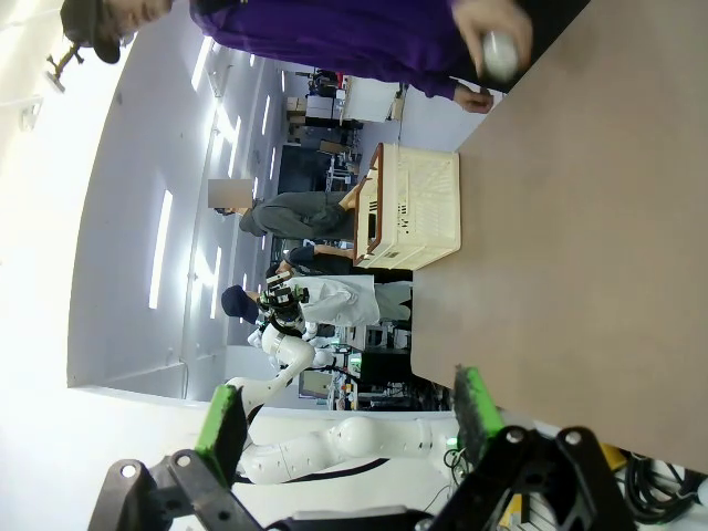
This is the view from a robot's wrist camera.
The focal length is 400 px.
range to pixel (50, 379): 5 feet
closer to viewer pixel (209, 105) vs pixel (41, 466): pixel (41, 466)
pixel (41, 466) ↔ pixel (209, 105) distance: 12 feet
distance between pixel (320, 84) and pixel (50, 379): 17 feet
